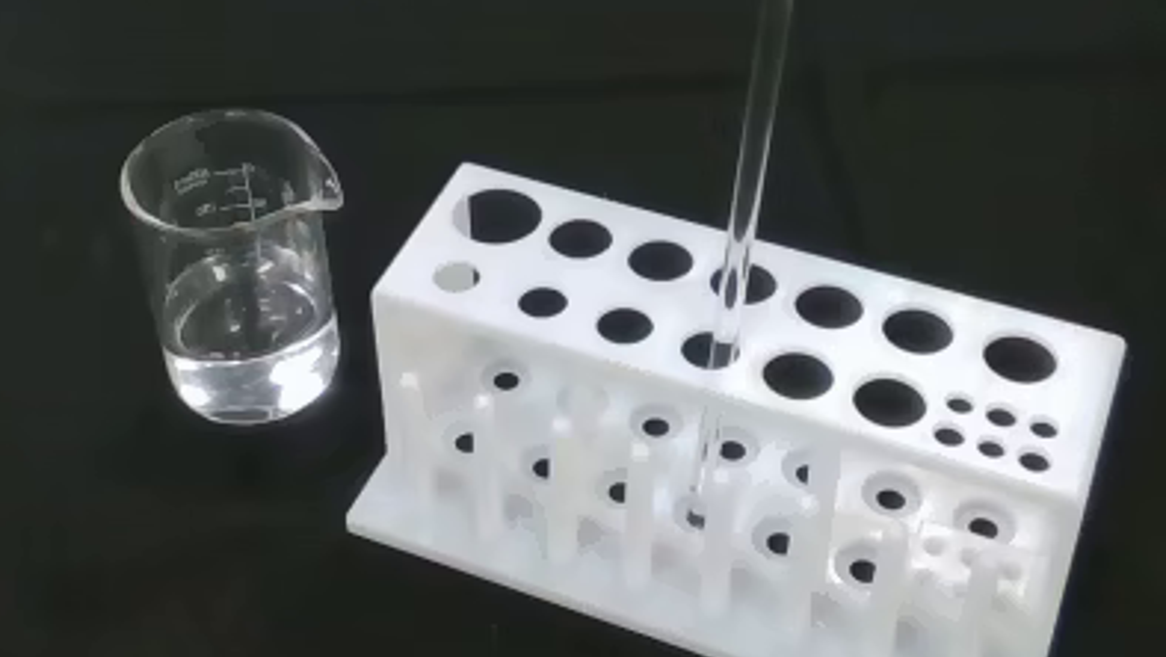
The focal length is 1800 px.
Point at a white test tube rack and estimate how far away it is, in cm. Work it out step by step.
Location: (747, 466)
Edges: (377, 353), (1071, 552)
Apparent size = √((1071 - 377)² + (552 - 353)²) = 722 px
Actual size ≈ 22.7 cm
Depth = focal length · actual size / apparent size = 1800 · 22.7 / 722 = 56.6 cm
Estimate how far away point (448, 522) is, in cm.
61.6
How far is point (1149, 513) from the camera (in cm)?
62.0
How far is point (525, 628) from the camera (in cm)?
59.0
